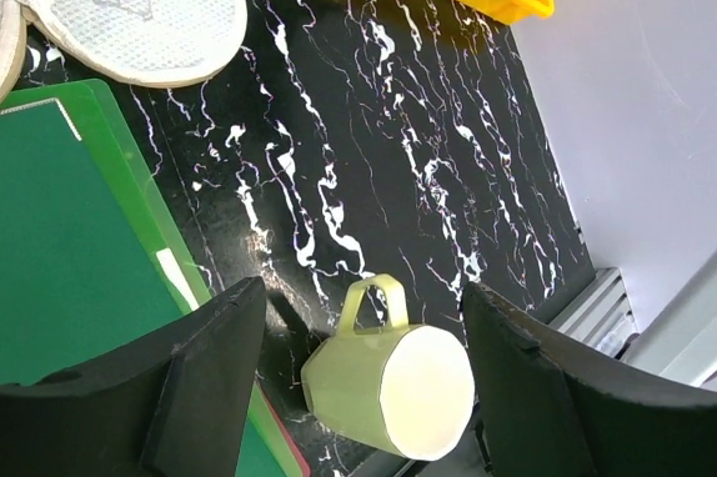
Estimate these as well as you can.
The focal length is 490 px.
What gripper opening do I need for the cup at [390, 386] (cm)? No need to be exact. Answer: ~11 centimeters
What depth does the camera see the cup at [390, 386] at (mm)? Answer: ~289 millimeters
